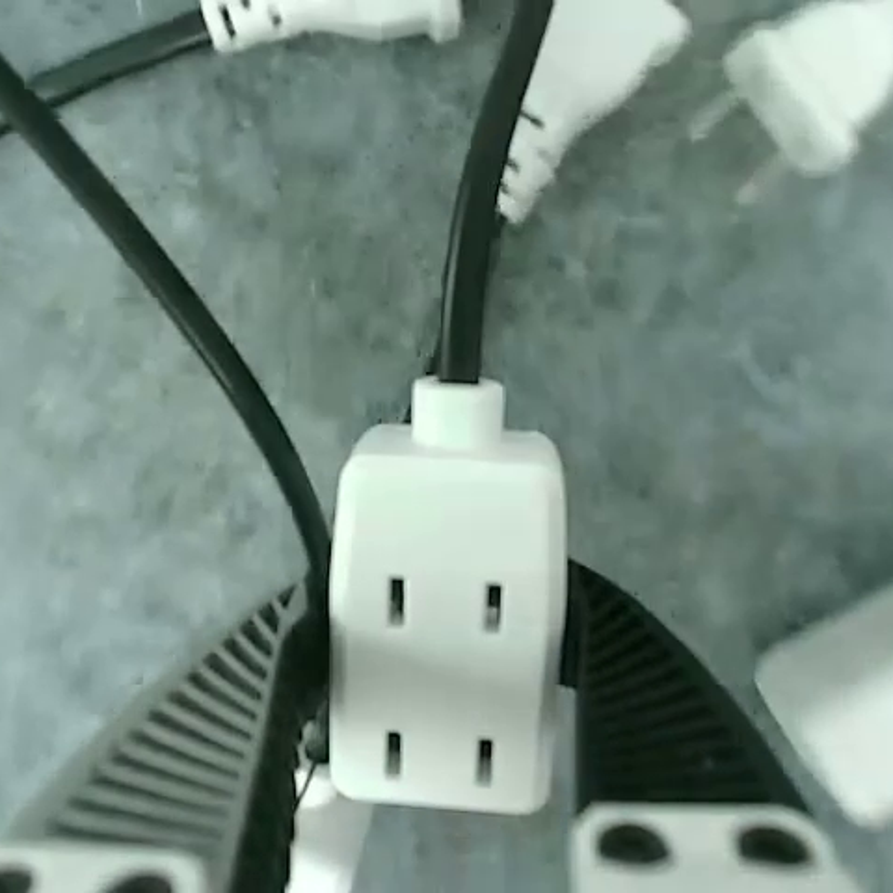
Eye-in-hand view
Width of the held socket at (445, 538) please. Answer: Approx. 3.1 cm.
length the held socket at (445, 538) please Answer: Approx. 5.6 cm.
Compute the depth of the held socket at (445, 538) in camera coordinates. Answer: Approx. 10.8 cm.
